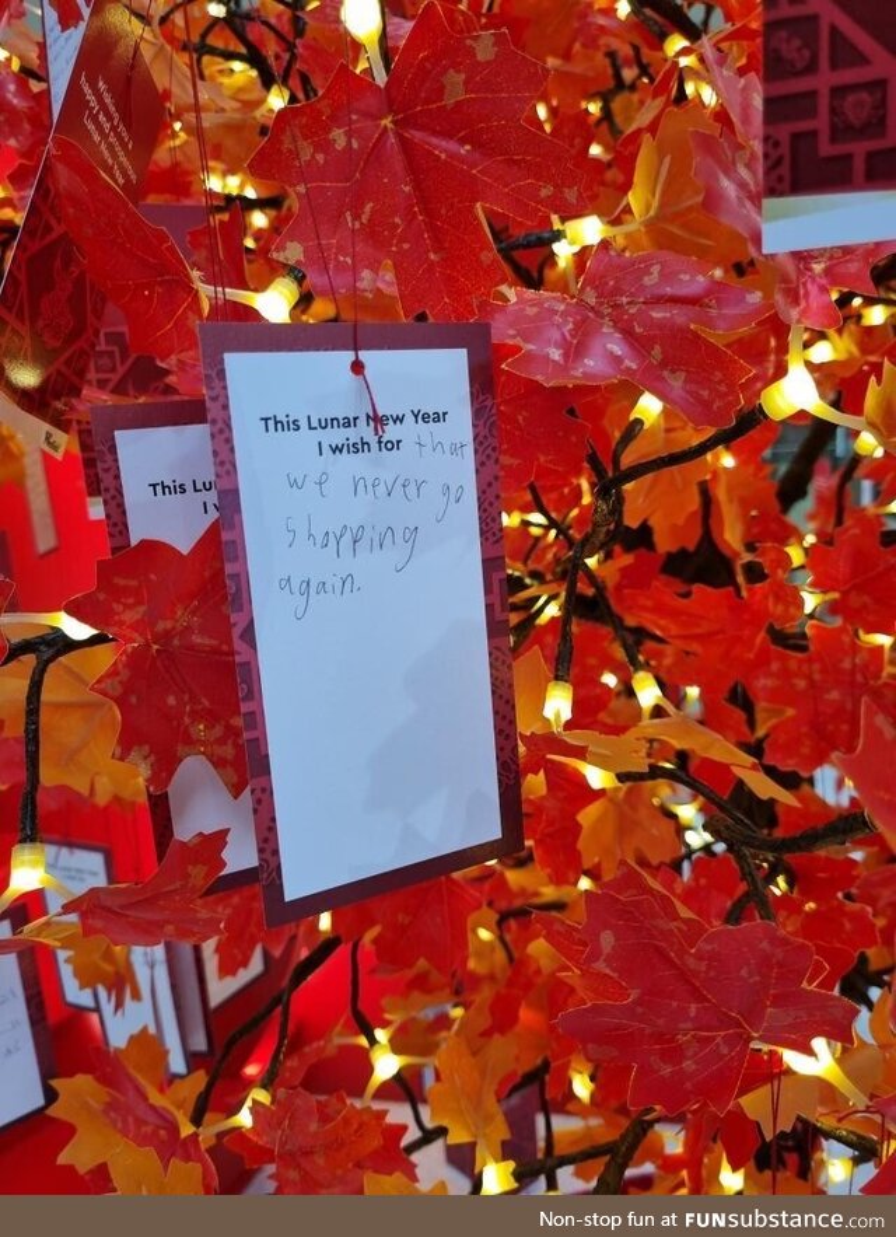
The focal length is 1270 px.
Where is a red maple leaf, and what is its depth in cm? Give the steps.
Position in the image: (695, 996)
Endpoints: (585, 960), (849, 1038)
Size in the image = sqrt((849 - 585)^2 + (1038 - 960)^2) = 275 px
True size ≈ 7.4 cm
Distance from the camera = focal length * true size / size in the image = 1270 * 7.4 / 275 = 34.2 cm
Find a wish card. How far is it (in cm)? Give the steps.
Position in the image: (364, 601)
Endpoints: (343, 328), (385, 887)
Size in the image = sqrt((385 - 343)^2 + (887 - 328)^2) = 561 px
True size ≈ 14.8 cm
Distance from the camera = focal length * true size / size in the image = 1270 * 14.8 / 561 = 33.5 cm
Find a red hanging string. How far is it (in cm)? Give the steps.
Position in the image: (353, 245)
Endpoints: (345, 30), (375, 433)
Size in the image = sqrt((375 - 345)^2 + (433 - 30)^2) = 404 px
True size ≈ 10.3 cm
Distance from the camera = focal length * true size / size in the image = 1270 * 10.3 / 404 = 32.4 cm
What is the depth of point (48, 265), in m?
0.361
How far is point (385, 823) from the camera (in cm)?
34.5
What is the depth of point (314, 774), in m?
0.333
